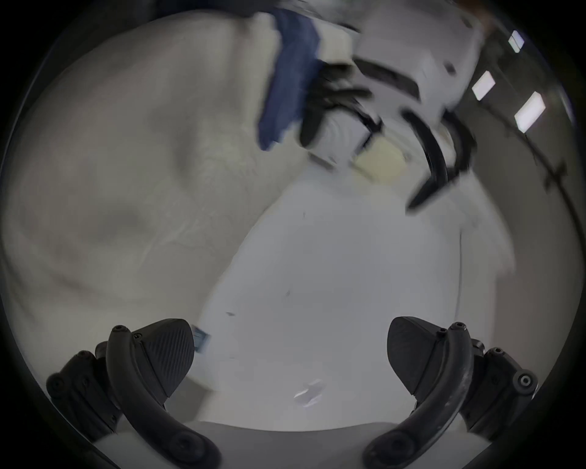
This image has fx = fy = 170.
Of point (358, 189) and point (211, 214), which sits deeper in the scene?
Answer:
Point (358, 189).
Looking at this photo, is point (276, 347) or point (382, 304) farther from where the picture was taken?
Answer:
Point (382, 304).
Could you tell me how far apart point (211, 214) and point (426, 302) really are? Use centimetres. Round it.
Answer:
Approximately 207 centimeters.
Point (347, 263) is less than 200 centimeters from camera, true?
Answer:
Yes.
